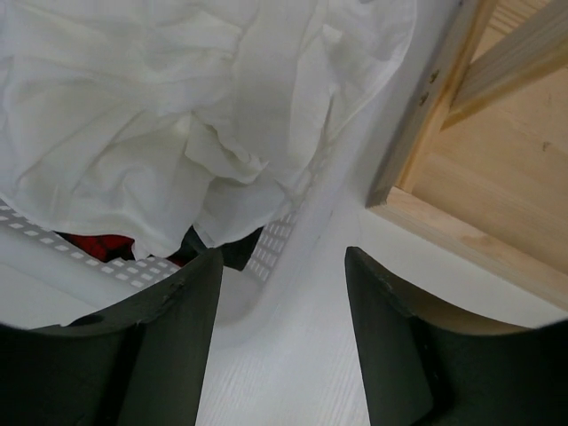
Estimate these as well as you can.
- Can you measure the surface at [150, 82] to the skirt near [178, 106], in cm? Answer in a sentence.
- The actual distance between the surface at [150, 82] and the skirt near [178, 106] is close to 1.9 centimetres.
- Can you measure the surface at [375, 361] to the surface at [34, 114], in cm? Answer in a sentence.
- The actual distance between the surface at [375, 361] and the surface at [34, 114] is close to 18.1 centimetres.
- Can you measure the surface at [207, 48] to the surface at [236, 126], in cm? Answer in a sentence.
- The actual distance between the surface at [207, 48] and the surface at [236, 126] is close to 4.4 centimetres.
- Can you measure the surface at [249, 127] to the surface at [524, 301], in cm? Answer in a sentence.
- The actual distance between the surface at [249, 127] and the surface at [524, 301] is close to 31.1 centimetres.
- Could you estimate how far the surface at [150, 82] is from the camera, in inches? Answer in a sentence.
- The camera is separated from the surface at [150, 82] by 6.9 inches.
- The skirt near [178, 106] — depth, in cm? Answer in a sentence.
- The skirt near [178, 106] sits 17.7 centimetres from the camera.
